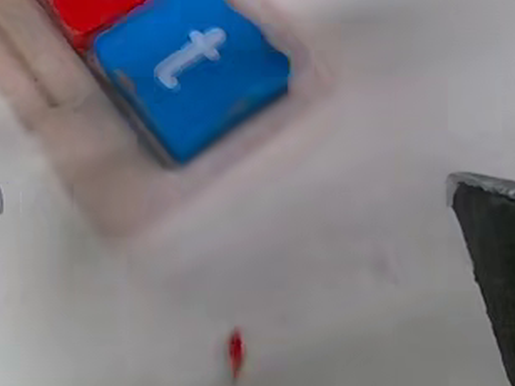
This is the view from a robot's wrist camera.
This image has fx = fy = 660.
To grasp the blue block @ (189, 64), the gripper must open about three centimetres.
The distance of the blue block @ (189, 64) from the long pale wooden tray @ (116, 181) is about three centimetres.
